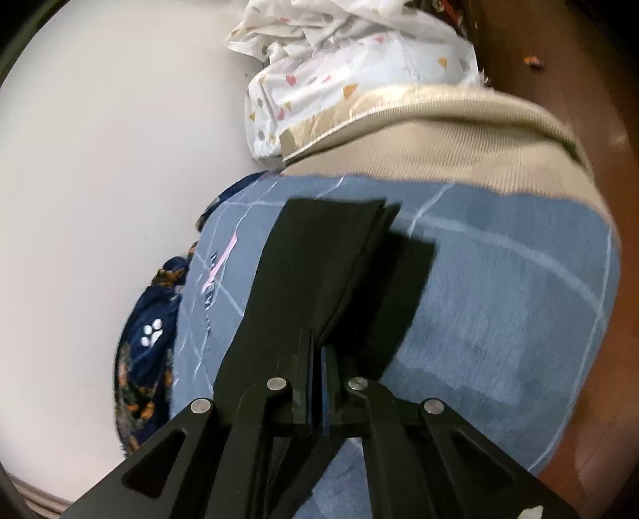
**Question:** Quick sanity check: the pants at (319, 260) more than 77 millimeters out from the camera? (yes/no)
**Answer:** Yes.

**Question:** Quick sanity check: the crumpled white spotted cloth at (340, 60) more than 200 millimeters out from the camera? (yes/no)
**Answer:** Yes.

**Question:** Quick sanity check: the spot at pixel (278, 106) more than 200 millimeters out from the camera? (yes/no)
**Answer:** Yes.

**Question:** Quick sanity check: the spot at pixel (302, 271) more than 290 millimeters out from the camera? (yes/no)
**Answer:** No.

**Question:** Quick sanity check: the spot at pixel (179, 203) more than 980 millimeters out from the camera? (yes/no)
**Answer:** No.

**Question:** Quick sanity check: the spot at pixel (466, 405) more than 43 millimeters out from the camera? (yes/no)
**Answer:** Yes.

